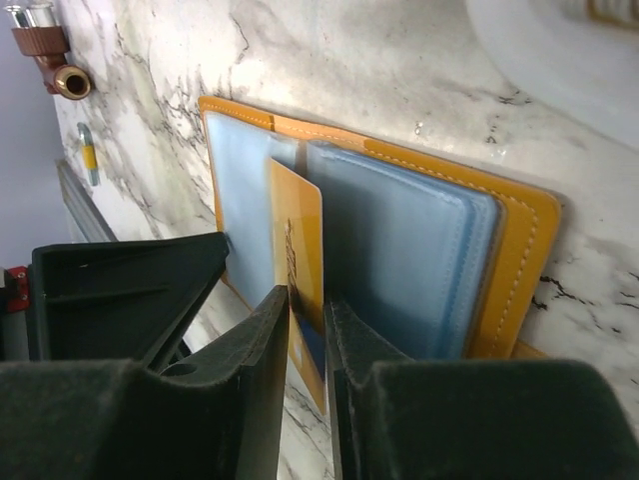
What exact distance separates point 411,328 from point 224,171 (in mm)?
118

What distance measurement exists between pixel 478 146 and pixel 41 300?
0.162 m

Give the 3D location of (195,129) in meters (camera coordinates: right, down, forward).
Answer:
(-0.069, -0.061, 0.212)

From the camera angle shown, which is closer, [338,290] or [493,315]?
[493,315]

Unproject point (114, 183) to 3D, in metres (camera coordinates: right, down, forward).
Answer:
(-0.195, -0.055, 0.365)

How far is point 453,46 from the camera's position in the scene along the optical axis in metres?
0.096

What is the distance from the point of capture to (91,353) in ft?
0.508

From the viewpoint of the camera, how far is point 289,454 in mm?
236

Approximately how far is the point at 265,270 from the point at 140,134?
0.169 m

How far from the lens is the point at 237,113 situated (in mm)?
170

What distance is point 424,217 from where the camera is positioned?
10.5cm

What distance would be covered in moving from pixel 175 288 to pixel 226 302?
0.068 metres

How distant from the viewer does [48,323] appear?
0.148 meters

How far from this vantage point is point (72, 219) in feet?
1.917

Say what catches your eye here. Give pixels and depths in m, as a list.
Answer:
- yellowish-gold card (298,240): 0.137 m

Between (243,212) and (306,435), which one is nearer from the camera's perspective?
(243,212)

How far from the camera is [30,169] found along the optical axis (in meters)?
0.549

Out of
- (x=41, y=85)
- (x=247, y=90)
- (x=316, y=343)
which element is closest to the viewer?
(x=316, y=343)
